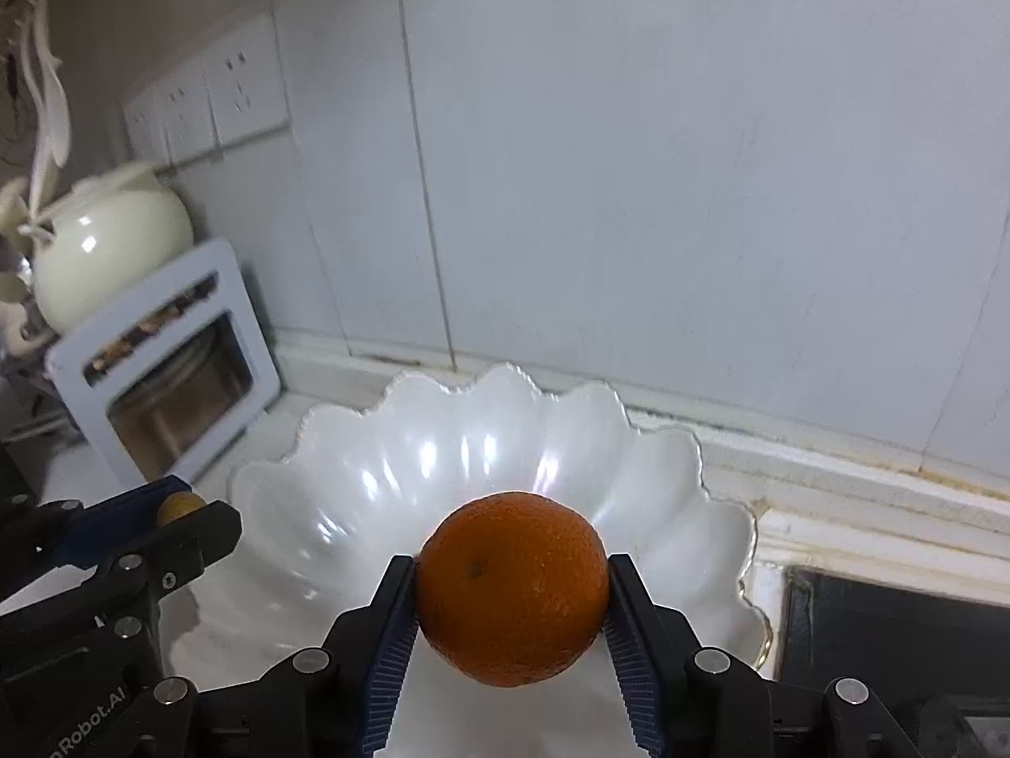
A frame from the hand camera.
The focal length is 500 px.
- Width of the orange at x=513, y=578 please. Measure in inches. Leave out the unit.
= 1.7
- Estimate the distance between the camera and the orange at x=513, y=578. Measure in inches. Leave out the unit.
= 3.8
